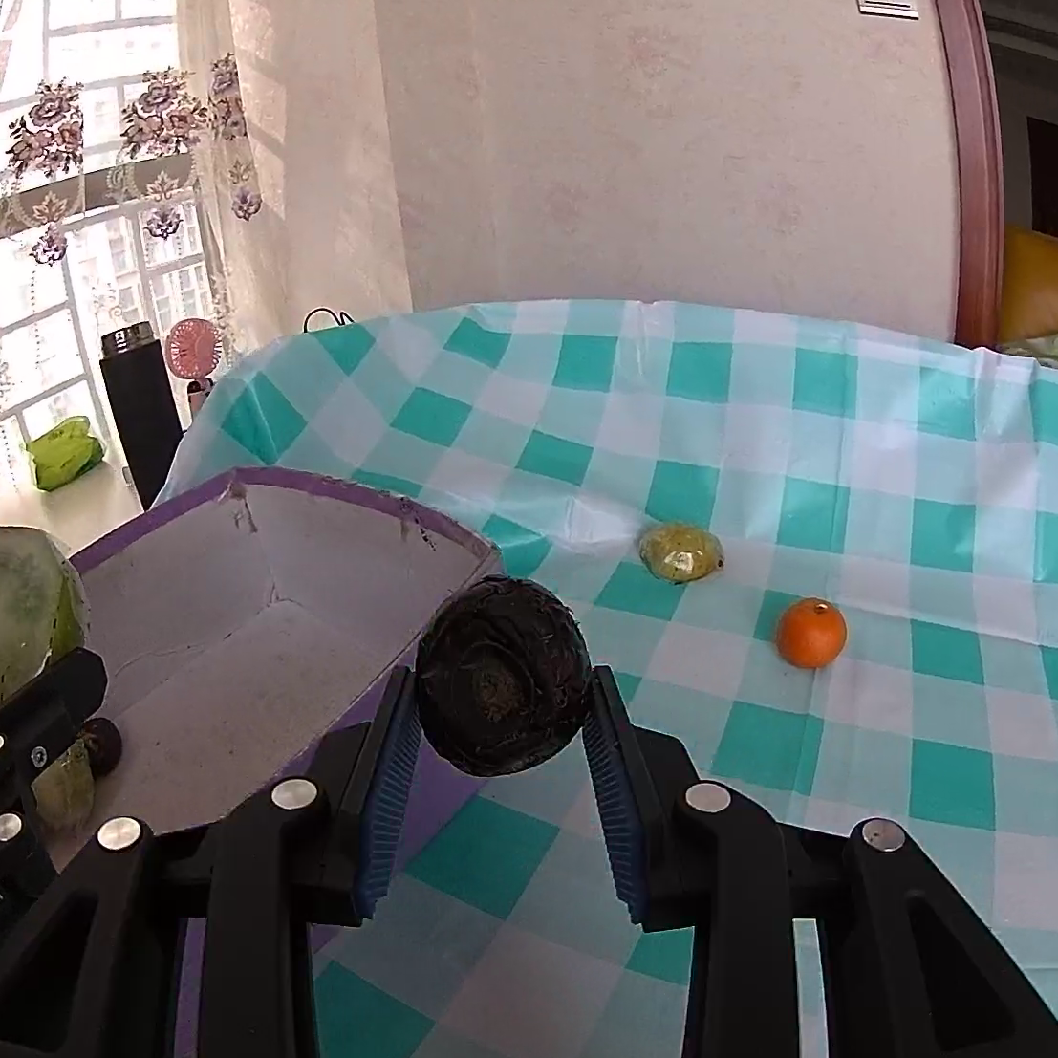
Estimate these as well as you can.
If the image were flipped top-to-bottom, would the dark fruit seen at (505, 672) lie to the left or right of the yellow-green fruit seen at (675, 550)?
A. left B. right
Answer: A. left
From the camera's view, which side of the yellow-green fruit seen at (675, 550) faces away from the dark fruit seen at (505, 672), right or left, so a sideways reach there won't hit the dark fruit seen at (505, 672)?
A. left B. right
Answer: B. right
